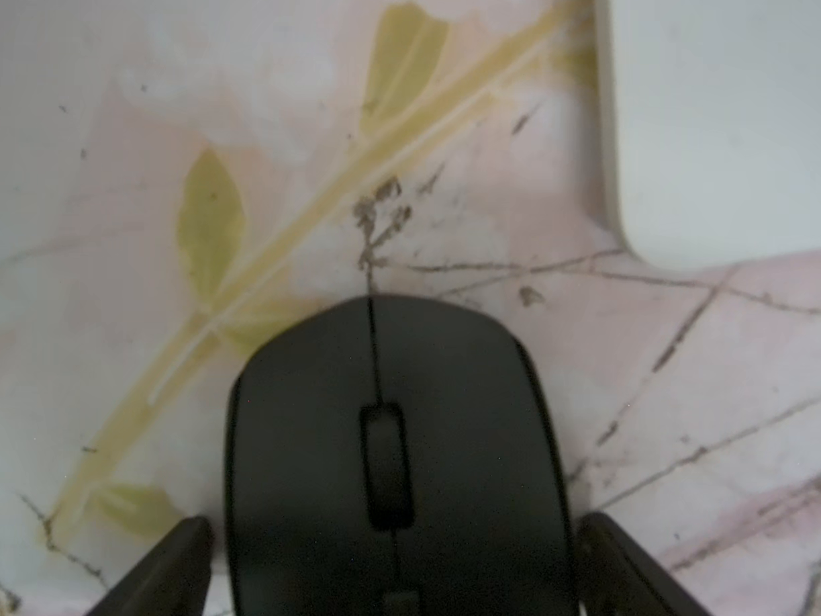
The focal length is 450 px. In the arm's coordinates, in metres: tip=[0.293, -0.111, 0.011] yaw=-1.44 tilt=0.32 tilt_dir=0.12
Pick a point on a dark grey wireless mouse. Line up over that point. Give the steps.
Dark grey wireless mouse: at (399, 484)
Spot straight below the gripper: (394, 540)
Error right in the image ≈ 0.000 m
Error up in the image ≈ 0.018 m
Image right, in the arm's axes = (cos(yaw), sin(yaw)) = (cos(-1.44), sin(-1.44)) = (0.130, -0.991)
Image up, in the arm's axes = (-sin(yaw), cos(yaw)) = (0.991, 0.130)
Move = error right * image right + error up * image up = 0.000 * (0.130, -0.991) + 0.018 * (0.991, 0.130) = (0.018, 0.002) m
New position = tip + move = (0.293, -0.111) + (0.018, 0.002) = (0.311, -0.109) m
Distance to move = sqrt(0.018^2 + 0.002^2) = 0.018 m
Lined up to begin with (within 0.02 m)? 0.018 < 0.02, so yes
